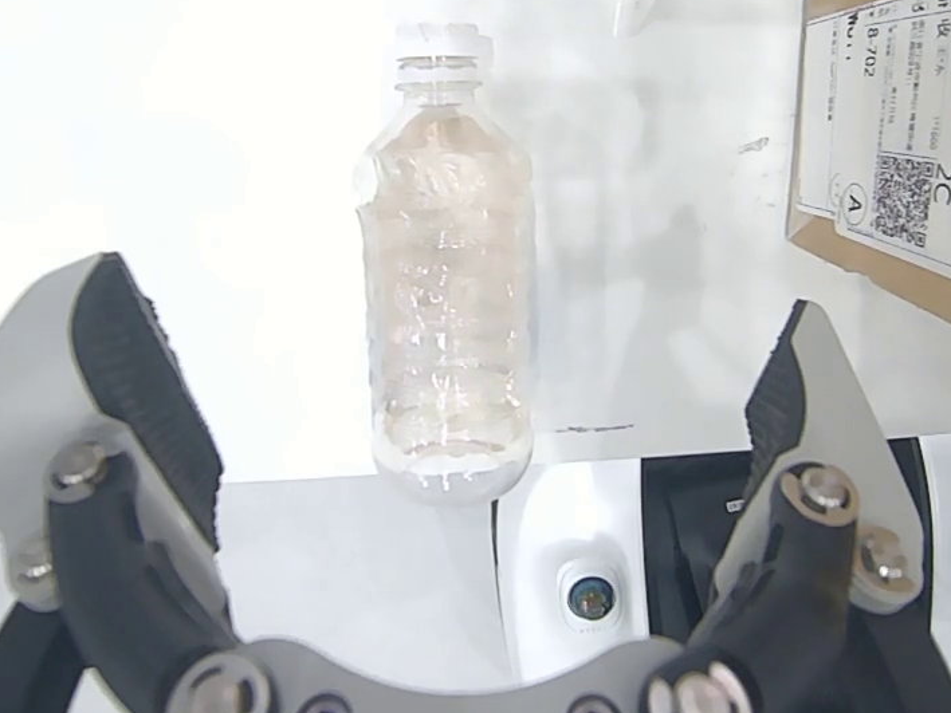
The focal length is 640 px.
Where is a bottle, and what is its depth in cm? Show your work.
Position in the image: (444, 217)
Opposite edges: (446, 24), (446, 501)
Size in the image = 501 − 24 = 477 px
Physical size ≈ 17.9 cm
Distance from the camera = focal length × physical size / size in the image = 640 × 17.9 / 477 = 24.0 cm
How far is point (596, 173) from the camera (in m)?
0.276
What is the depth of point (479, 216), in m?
0.248
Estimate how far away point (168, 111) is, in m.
0.267
